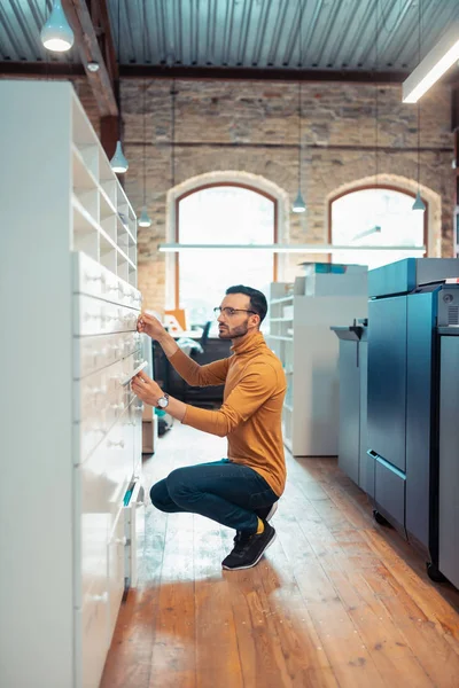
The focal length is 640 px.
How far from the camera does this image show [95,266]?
1.83m

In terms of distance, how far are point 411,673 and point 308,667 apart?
1.10ft

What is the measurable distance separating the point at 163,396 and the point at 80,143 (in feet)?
3.35

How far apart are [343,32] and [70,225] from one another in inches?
312

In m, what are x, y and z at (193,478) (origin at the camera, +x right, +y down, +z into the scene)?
(-0.17, 0.62, 2.94)

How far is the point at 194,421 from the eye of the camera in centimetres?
267

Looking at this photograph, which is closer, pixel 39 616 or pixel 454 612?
pixel 39 616

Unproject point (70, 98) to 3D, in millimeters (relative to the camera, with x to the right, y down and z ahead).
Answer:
(-405, -627, 1619)

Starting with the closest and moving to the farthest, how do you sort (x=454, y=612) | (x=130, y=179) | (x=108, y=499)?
(x=108, y=499) → (x=454, y=612) → (x=130, y=179)

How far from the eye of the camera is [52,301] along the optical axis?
5.31 ft

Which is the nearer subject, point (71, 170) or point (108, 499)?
point (71, 170)

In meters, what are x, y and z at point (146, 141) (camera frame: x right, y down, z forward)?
(-1.28, -3.11, 9.74)

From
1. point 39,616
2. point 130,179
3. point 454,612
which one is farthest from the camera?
point 130,179

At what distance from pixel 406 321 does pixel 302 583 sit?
4.32 feet

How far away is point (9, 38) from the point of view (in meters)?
8.34

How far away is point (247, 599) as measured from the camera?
264 cm

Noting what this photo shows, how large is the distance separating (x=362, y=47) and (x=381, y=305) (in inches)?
264

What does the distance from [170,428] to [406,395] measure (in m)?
4.16

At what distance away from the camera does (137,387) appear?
8.52 ft

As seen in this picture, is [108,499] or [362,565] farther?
[362,565]

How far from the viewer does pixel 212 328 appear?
32.2 feet

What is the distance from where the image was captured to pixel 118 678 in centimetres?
203

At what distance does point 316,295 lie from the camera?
553cm
